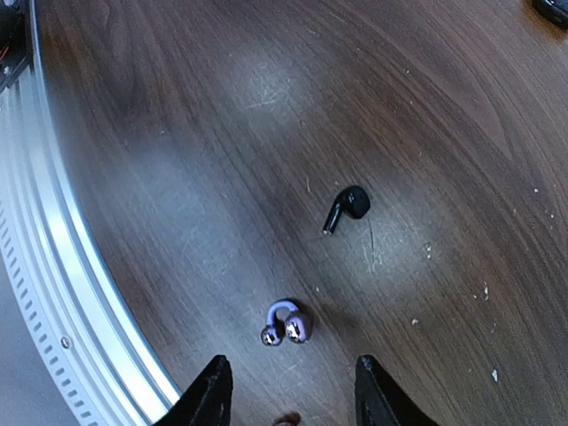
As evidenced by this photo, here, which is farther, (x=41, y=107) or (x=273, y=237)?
(x=41, y=107)

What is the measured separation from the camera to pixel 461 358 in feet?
0.489

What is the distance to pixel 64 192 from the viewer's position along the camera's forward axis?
0.647ft

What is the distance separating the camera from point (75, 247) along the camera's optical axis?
19.1 centimetres

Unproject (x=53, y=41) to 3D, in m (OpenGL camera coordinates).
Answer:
(-0.258, 0.187, -0.223)

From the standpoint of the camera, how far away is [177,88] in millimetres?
190

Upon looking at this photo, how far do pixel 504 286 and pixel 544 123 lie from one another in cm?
11.8

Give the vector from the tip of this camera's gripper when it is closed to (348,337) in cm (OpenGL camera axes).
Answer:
(3.3, -1.8, -6.8)

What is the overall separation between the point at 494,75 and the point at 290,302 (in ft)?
0.669

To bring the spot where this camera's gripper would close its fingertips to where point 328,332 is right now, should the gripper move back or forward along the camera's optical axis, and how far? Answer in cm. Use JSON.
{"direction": "forward", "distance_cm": 7.0}

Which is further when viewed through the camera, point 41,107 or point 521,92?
point 41,107

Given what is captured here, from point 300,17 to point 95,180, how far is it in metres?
0.191

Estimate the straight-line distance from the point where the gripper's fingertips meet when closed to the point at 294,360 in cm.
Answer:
7.9

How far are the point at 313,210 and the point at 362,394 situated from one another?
106 mm

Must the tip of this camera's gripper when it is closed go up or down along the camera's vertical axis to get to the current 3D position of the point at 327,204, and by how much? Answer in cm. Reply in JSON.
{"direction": "up", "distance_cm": 5.8}

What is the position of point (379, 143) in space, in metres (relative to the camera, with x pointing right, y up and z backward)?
(0.053, 0.040, -0.168)

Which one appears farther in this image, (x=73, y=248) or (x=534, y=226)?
(x=73, y=248)

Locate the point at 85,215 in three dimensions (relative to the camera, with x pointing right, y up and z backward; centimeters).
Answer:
(-15.3, -0.3, -19.2)

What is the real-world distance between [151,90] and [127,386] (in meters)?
0.220

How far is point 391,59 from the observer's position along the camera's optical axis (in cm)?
17.2

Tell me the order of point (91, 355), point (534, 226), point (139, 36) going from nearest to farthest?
point (534, 226) → point (91, 355) → point (139, 36)

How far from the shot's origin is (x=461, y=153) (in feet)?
0.527

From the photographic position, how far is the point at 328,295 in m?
0.165

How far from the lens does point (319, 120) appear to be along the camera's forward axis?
0.174m

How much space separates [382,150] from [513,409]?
205 mm

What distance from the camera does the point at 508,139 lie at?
157mm

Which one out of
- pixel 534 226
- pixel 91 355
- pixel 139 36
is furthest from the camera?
pixel 139 36
